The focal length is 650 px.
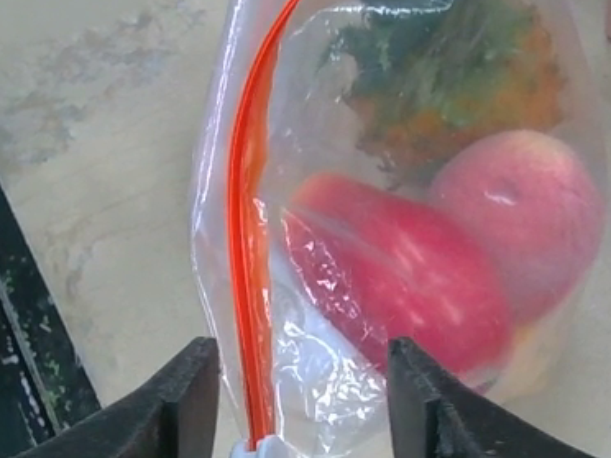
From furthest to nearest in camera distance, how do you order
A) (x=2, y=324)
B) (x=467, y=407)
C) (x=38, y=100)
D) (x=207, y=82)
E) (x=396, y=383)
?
(x=38, y=100)
(x=207, y=82)
(x=2, y=324)
(x=396, y=383)
(x=467, y=407)

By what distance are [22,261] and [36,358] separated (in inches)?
3.18

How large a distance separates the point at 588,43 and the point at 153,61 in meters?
0.32

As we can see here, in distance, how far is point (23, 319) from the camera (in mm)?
440

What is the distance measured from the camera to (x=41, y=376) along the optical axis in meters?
0.41

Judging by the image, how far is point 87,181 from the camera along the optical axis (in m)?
0.48

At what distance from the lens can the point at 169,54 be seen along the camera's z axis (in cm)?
51.6

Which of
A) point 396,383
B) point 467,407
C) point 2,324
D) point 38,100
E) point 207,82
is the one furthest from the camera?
point 38,100

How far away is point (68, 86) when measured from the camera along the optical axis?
21.00 inches

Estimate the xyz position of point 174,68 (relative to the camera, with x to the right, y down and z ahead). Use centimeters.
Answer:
(-10.1, -12.3, 50.8)

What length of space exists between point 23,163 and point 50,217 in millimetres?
64

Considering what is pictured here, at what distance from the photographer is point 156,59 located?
0.52m

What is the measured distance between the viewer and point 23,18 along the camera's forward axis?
59.3 cm

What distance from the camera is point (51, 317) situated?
43.3cm

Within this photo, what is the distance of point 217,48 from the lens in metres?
0.50

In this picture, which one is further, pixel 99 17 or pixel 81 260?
pixel 99 17

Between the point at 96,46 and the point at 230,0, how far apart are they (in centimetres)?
12.0

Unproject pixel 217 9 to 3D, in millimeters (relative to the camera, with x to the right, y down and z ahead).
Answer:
(-70, -174, 526)

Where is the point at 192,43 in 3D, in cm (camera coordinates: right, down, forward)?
(-8.8, -14.4, 51.5)

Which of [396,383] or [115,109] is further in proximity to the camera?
[115,109]

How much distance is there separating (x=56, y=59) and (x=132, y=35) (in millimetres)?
71

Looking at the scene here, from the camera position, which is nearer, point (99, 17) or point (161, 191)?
point (161, 191)

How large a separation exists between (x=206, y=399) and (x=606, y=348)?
0.867 ft
